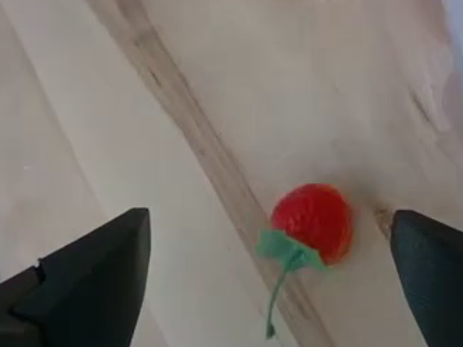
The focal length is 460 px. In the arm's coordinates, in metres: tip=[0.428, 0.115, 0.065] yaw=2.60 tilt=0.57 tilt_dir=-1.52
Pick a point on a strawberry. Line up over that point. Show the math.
Strawberry: pixel (307, 241)
Spot straight below the gripper: (301, 221)
Error right in the image ≈ 0.002 m
Error up in the image ≈ -0.006 m
Image right, in the arm's axes = (cos(yaw), sin(yaw)) = (cos(2.60), sin(2.60)) = (-0.857, 0.516)
Image up, in the arm's axes = (-sin(yaw), cos(yaw)) = (-0.516, -0.857)
Move = error right * image right + error up * image up = 0.002 * (-0.857, 0.516) + (-0.006) * (-0.516, -0.857) = (0.001, 0.006) m
New position = tip + move = (0.428, 0.115) + (0.001, 0.006) = (0.429, 0.121) m
Distance to move = sqrt(0.001^2 + 0.006^2) = 0.006 m
Lined up before the move (within 0.02 m)? 0.006 < 0.02, so yes
